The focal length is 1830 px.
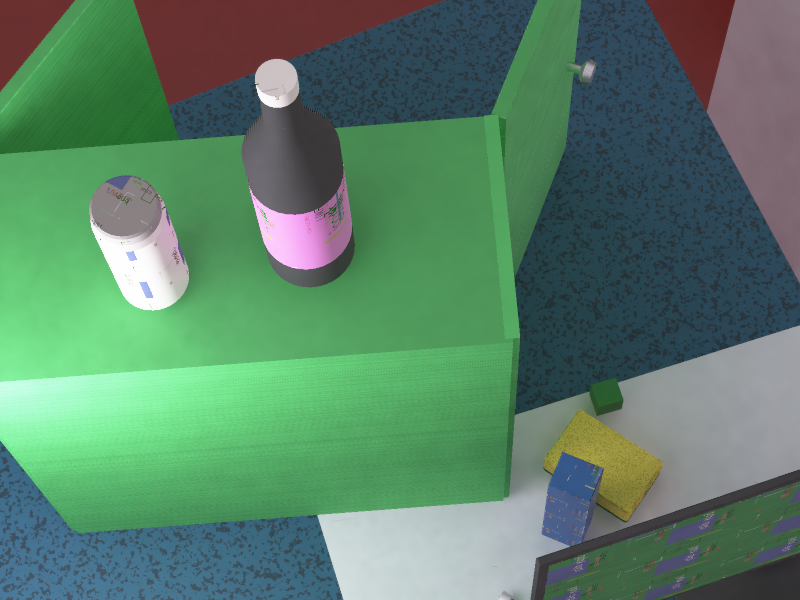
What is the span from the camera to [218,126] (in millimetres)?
2179

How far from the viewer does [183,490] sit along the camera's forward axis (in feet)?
6.153

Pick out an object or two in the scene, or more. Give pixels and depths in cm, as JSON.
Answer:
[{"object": "jar", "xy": [139, 242], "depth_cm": 143.4}, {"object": "bottle", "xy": [297, 182], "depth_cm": 138.1}]

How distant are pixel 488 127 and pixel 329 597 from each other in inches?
23.93

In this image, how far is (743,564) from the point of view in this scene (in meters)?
1.837

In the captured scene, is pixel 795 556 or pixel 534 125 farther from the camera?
pixel 795 556

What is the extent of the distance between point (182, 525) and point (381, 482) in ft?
0.811

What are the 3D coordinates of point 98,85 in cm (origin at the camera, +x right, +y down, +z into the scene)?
(-29.2, -20.8, 177.6)

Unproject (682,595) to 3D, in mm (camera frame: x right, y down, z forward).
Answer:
(299, 313, 1940)

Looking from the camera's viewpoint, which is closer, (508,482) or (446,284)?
(446,284)

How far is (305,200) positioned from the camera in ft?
4.599

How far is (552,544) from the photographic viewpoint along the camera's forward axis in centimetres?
197.6

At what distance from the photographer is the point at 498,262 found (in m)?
1.563

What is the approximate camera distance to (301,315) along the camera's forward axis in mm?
1552

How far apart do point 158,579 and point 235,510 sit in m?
0.116

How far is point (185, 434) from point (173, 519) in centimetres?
29.5

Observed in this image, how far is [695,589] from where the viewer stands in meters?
1.942

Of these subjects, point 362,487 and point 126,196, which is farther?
point 362,487
